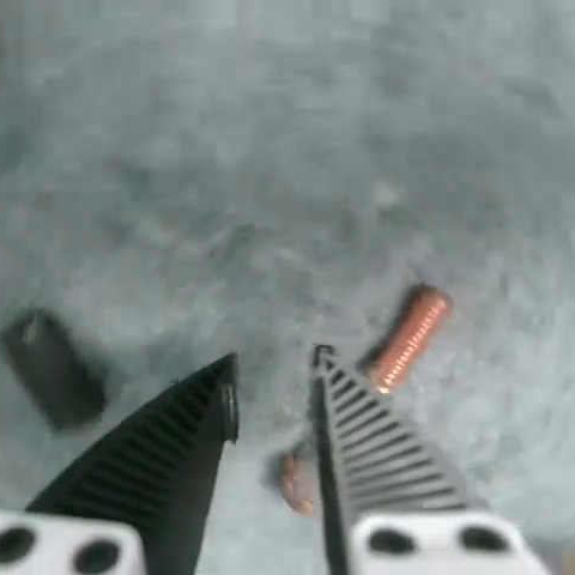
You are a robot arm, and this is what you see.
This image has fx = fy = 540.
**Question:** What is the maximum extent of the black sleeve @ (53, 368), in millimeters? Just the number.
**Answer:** 35

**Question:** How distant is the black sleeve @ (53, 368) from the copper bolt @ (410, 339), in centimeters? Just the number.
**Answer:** 10

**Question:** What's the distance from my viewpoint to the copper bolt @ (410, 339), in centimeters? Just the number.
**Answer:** 14

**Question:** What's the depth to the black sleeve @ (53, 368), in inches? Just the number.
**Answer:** 6

